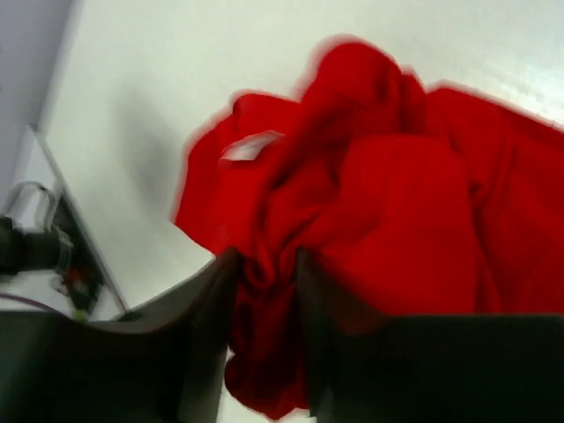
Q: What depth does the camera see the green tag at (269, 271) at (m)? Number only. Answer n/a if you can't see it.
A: n/a
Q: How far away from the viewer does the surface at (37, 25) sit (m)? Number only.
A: 0.57
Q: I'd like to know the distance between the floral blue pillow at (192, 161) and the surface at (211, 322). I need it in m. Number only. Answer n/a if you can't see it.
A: n/a
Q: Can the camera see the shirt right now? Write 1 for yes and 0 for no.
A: 1
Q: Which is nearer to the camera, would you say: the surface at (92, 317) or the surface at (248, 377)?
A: surface at (248, 377)
